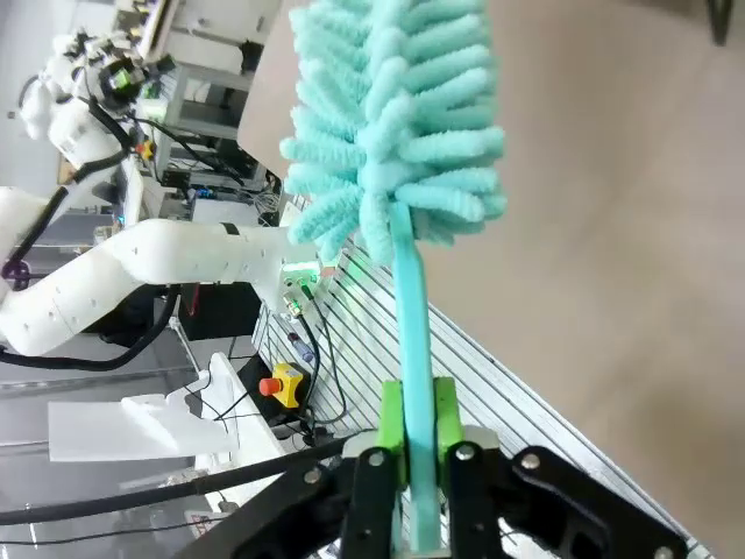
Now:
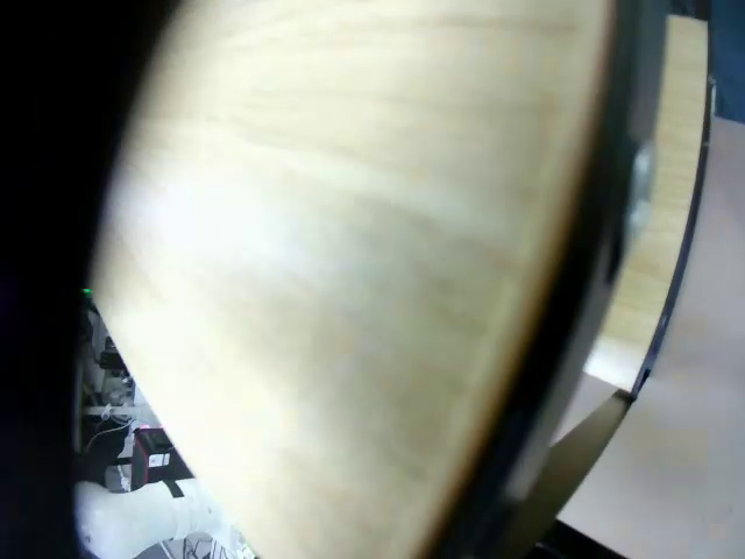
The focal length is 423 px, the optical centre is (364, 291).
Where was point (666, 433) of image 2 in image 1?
[711, 124]
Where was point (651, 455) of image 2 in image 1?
[702, 146]
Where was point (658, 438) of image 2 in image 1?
[705, 128]
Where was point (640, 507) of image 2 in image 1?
[701, 202]
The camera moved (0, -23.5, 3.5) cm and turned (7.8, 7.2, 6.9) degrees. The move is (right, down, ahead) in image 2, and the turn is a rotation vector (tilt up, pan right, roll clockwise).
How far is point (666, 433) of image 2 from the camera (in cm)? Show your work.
Match in image 1: (711, 124)
Lens distortion: too large to triangulate
Estimated depth ≈ 24.8 cm
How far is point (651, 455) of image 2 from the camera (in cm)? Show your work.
Match in image 1: (702, 146)
Lens distortion: too large to triangulate
Estimated depth ≈ 25.5 cm
